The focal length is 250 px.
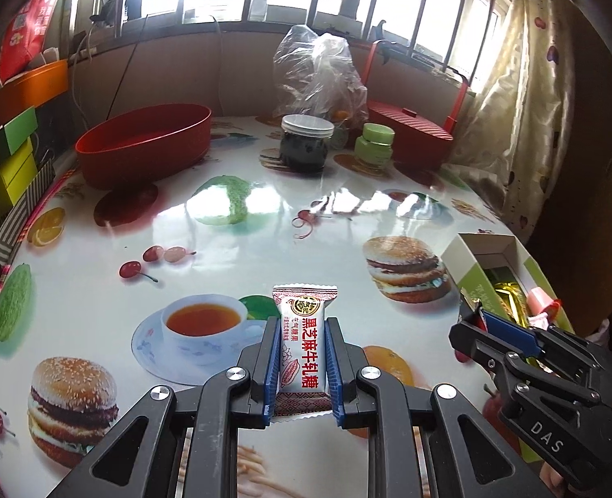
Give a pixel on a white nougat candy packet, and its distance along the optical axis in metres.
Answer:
(303, 347), 0.104 metres

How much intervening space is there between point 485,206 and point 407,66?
0.412 metres

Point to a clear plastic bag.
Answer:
(318,73)

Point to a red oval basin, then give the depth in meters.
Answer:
(142, 142), 0.215 meters

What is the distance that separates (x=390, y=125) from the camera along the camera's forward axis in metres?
0.394

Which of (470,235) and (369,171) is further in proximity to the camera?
(369,171)

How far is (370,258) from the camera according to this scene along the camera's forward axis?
8.86 inches

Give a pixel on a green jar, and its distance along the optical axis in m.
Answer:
[375,144], 0.347 m

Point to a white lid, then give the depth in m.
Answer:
(307,124), 0.298 m

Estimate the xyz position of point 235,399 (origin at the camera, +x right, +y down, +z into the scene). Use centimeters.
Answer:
(-2.2, 4.8, 6.7)

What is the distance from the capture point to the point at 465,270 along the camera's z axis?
0.672 ft

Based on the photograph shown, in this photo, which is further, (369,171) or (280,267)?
(369,171)

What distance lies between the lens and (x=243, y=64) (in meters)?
0.406

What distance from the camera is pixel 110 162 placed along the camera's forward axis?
0.685ft

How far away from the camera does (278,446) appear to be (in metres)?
0.108

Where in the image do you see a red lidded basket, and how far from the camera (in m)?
(407,130), 0.385 m

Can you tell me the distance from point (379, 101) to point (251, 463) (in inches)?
24.27

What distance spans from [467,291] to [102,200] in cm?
40.7

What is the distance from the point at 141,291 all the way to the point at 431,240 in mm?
293

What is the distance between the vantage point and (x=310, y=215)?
25.4 cm

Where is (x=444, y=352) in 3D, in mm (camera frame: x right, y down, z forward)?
(112, 81, 166)

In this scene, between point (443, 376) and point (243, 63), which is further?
point (243, 63)

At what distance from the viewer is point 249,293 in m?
0.178
